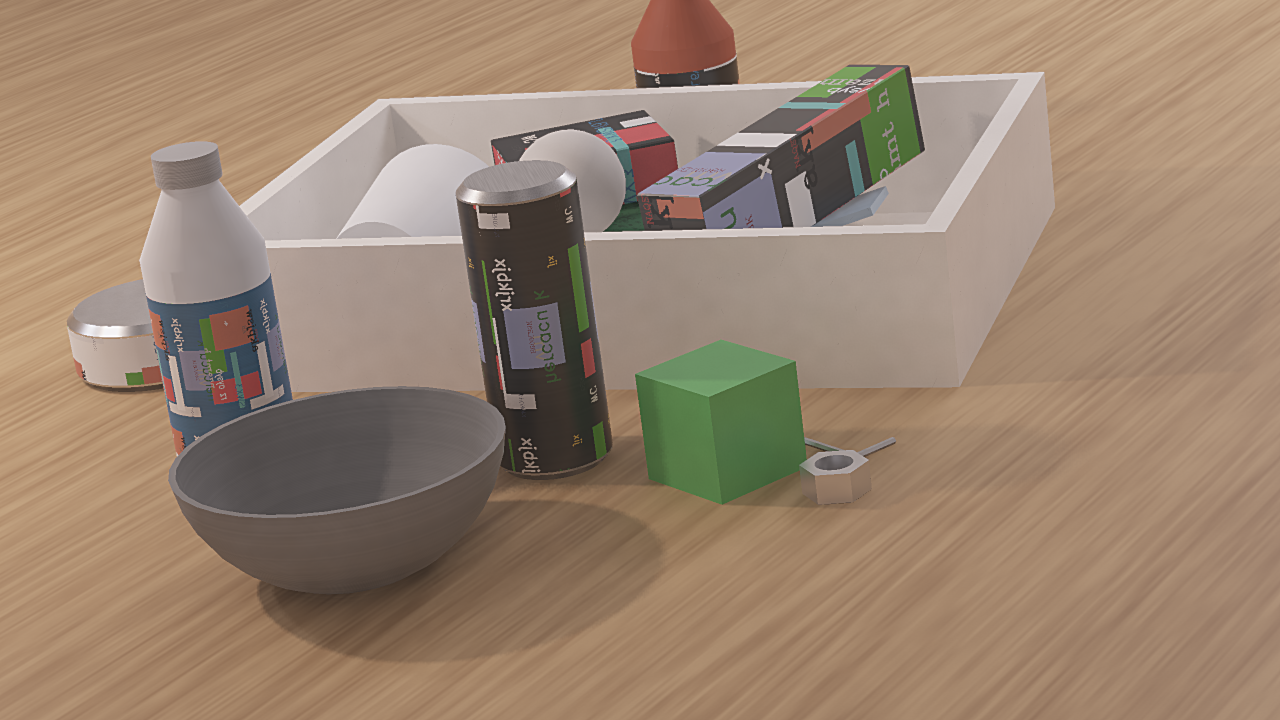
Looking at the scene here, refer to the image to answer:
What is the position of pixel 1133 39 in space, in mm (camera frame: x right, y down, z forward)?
(314, -204, 1898)

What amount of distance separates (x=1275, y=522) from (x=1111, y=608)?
96 millimetres

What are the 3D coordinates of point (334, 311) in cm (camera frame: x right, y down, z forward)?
(-14.8, -2.3, 144.7)

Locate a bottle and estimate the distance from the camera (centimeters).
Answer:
[209, 298], 132.3 centimeters

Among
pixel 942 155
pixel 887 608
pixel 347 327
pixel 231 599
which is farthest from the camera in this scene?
pixel 942 155

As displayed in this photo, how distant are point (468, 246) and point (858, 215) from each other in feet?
0.831

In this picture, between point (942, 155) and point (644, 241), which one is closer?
point (644, 241)

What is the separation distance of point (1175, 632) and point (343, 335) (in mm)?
500

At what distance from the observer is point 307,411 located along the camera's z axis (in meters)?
1.304

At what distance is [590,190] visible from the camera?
1.480 m

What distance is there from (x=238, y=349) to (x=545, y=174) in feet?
0.535

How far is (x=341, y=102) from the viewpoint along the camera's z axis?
1997 millimetres

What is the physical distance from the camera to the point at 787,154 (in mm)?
1457

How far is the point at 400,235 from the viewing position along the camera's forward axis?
1472 mm

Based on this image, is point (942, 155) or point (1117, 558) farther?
point (942, 155)

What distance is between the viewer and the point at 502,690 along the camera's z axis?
1.128m

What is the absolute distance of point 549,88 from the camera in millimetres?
1964

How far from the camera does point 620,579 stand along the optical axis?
1.211 metres

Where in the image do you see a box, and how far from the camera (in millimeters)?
(796, 157), 1463 millimeters
